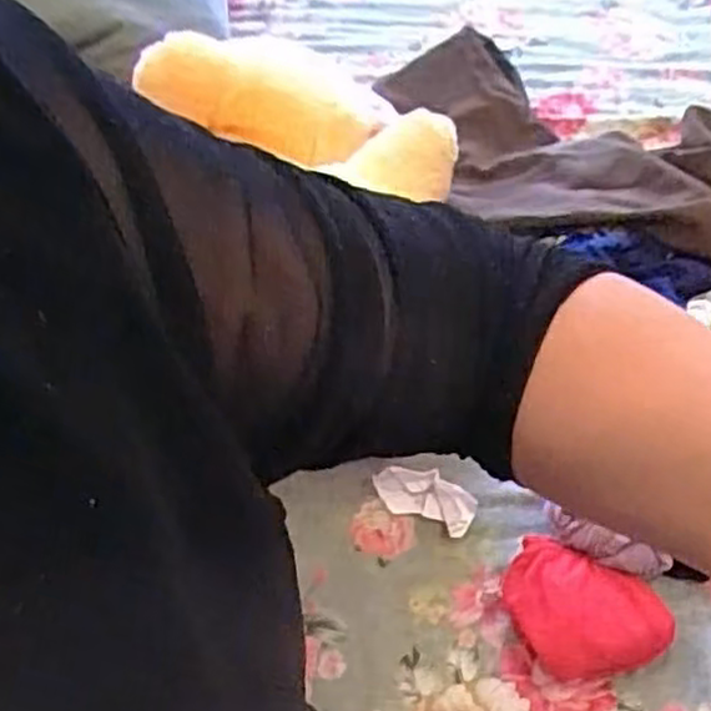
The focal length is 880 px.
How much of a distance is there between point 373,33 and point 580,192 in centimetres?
44.8

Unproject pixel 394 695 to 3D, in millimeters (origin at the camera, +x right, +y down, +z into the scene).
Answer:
(25, 222, 552)

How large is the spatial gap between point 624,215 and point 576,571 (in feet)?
1.050

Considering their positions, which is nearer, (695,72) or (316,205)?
(316,205)

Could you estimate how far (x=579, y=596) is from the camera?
539 mm

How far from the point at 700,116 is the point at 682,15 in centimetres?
35.3

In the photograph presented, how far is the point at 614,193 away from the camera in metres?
0.769

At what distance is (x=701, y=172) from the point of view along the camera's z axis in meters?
0.765

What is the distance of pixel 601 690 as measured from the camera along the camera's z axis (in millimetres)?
529

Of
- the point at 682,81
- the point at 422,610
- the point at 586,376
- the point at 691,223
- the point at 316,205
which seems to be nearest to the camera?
the point at 316,205

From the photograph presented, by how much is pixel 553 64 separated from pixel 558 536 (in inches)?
25.01

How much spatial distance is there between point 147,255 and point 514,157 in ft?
2.243

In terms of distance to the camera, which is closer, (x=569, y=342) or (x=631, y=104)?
(x=569, y=342)

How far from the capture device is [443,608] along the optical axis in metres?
0.583

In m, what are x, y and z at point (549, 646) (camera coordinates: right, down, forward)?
(0.122, 0.183, 0.531)

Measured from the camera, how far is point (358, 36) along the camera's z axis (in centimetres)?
114.3

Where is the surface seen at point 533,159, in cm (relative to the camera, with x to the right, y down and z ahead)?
(16.5, -17.7, 83.9)

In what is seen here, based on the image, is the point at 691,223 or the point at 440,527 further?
the point at 691,223

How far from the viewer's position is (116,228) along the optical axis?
0.212 metres

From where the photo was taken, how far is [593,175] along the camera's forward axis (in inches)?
31.61

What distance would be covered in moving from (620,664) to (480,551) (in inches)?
5.07

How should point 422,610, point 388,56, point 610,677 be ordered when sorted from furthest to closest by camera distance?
point 388,56
point 422,610
point 610,677

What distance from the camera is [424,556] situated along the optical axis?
61.2 cm
